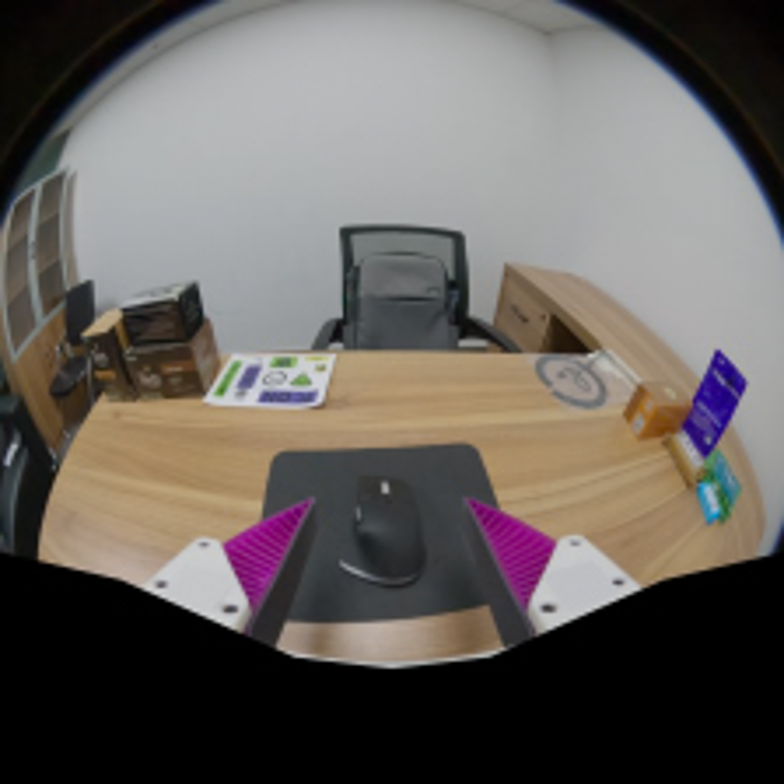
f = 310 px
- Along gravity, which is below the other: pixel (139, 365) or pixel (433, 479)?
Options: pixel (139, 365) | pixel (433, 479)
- pixel (433, 479)
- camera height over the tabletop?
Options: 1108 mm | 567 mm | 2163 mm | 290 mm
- 290 mm
